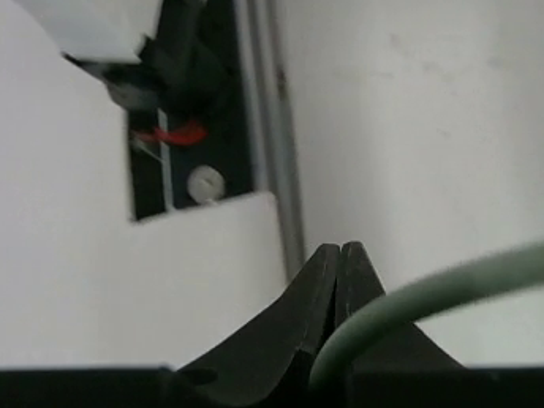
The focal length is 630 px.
**Tell me the distance from the camera to pixel (309, 206). [cm] A rough figure will do. Leave out the unit.**
47

**depth of pixel (97, 130)
[cm] A rough figure will do. Leave out the unit.**
57

**depth from camera for pixel (516, 45)
[cm] A rough figure will do. Leave out the unit.**
43

